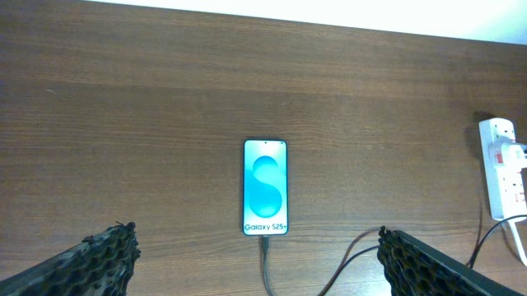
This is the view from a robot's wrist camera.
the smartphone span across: 7 centimeters
